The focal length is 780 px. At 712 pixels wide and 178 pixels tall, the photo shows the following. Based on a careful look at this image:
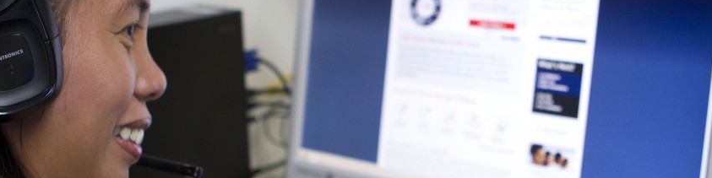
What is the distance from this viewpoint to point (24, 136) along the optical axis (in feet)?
1.67

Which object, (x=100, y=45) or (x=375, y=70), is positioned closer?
(x=100, y=45)

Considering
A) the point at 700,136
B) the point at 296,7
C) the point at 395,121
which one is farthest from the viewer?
the point at 296,7

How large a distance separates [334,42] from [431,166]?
0.54 ft

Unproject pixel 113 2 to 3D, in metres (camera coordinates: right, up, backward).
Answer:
(-0.17, 0.06, -0.54)

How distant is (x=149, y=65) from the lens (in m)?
0.60

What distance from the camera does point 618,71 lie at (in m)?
0.67

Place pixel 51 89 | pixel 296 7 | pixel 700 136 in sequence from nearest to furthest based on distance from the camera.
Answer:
1. pixel 51 89
2. pixel 700 136
3. pixel 296 7

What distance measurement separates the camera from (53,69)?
1.55 feet

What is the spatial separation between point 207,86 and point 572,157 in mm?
410

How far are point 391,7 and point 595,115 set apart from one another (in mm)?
221

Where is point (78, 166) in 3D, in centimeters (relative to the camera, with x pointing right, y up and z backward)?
(-19, -5, -54)

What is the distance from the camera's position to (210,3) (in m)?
1.00

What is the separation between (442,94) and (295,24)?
43 centimetres

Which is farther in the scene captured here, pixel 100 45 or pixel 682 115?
pixel 682 115

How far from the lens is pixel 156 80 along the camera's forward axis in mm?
600

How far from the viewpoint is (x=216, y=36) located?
0.88 meters

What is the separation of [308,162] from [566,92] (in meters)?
0.29

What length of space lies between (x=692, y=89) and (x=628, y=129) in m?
0.06

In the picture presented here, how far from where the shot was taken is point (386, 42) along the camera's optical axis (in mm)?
778

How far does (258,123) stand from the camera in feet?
3.49

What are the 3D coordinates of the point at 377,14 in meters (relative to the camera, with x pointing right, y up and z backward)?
(0.02, 0.07, -0.78)

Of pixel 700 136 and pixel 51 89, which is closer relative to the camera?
pixel 51 89
